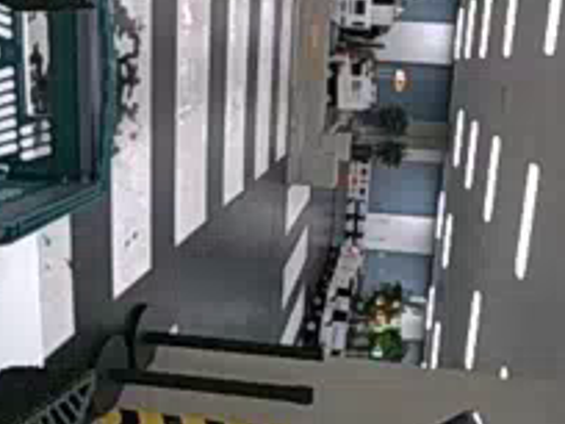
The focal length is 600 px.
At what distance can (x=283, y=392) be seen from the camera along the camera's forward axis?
2429mm

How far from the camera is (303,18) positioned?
6.55 meters

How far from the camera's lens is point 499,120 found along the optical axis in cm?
812.2

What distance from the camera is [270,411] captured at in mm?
2670

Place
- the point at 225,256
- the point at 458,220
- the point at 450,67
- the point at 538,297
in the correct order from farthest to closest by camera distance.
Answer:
the point at 450,67, the point at 458,220, the point at 538,297, the point at 225,256

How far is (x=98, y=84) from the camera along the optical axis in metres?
0.43

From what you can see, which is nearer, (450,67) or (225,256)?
(225,256)

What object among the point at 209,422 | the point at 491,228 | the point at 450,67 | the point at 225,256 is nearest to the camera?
the point at 209,422

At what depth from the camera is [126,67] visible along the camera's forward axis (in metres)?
2.51

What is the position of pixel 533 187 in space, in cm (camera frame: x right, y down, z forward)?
(264.6, -26.3, 615.2)

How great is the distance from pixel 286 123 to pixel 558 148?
271.4 centimetres

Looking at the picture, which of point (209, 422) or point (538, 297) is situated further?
point (538, 297)

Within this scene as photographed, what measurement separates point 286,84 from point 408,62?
8.00m

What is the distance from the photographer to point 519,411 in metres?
2.71

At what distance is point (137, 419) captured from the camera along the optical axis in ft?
8.51

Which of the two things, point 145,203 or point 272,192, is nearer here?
point 145,203

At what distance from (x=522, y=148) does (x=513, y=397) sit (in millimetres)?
4593

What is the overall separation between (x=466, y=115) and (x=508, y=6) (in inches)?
135.49

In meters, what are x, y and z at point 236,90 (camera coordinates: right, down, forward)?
(-0.313, -0.861, 4.234)

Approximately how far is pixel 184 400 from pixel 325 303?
7152mm

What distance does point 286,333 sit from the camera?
7.86m

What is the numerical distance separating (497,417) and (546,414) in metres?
0.24

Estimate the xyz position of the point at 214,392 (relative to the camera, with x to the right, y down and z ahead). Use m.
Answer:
(-0.265, 0.718, 2.450)
